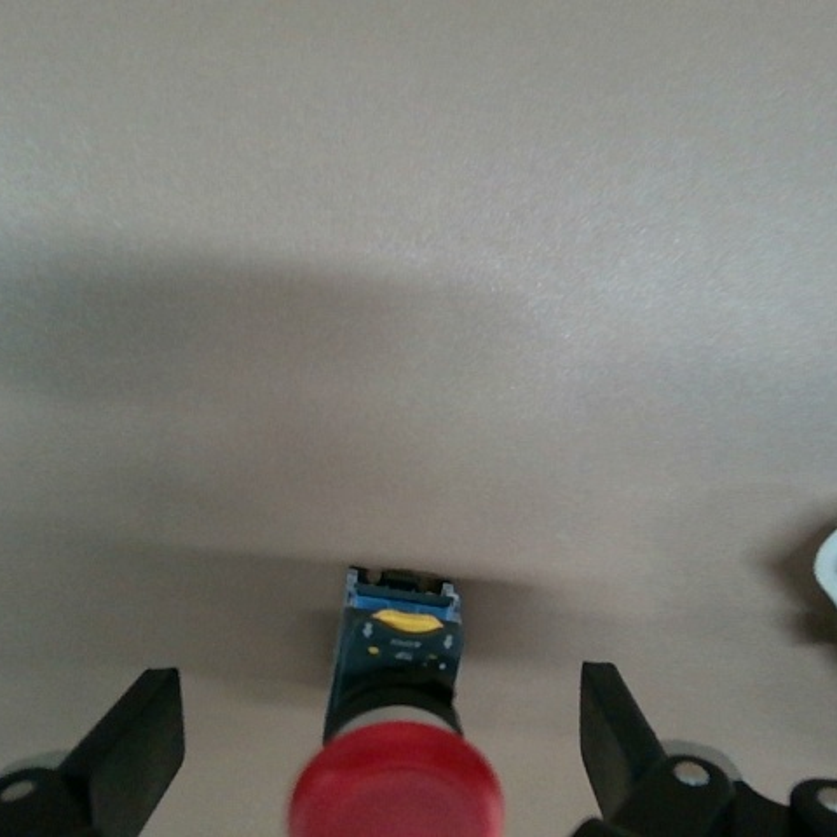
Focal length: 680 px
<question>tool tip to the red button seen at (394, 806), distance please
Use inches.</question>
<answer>2.0 inches</answer>
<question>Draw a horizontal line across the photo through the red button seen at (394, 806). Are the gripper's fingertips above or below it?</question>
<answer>above</answer>
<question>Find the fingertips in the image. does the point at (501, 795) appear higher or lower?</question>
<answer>lower</answer>
